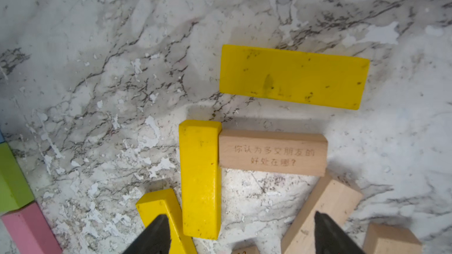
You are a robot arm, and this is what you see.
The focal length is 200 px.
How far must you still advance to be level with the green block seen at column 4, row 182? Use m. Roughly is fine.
0.07 m
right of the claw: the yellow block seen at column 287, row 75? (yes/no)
Yes
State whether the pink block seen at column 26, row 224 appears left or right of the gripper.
Left
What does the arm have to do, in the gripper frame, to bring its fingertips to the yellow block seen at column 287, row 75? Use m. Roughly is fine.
Right 0.03 m / up 0.05 m / forward 0.06 m
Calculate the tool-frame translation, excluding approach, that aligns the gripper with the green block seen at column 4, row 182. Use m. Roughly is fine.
Left 0.22 m / down 0.05 m
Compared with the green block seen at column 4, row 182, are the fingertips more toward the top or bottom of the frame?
Bottom
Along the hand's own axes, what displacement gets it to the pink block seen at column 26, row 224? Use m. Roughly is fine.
Left 0.21 m / down 0.09 m / forward 0.06 m
